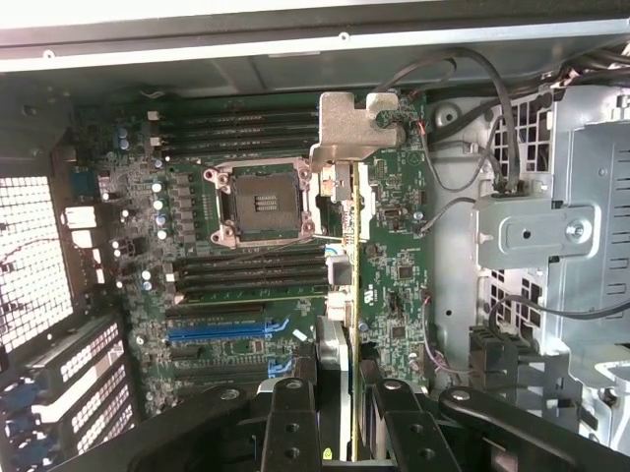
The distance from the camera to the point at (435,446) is 7.7 cm.
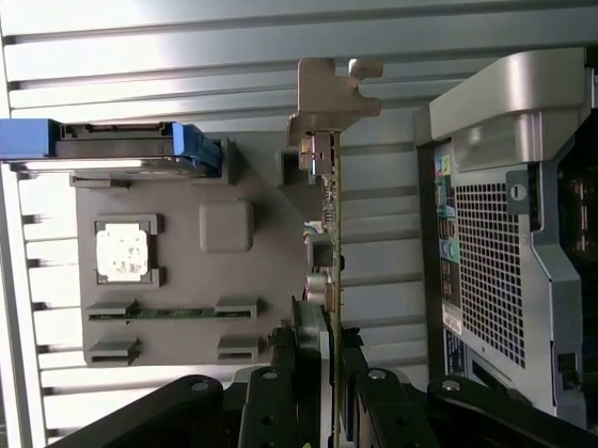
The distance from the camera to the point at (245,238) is 23.4 cm.
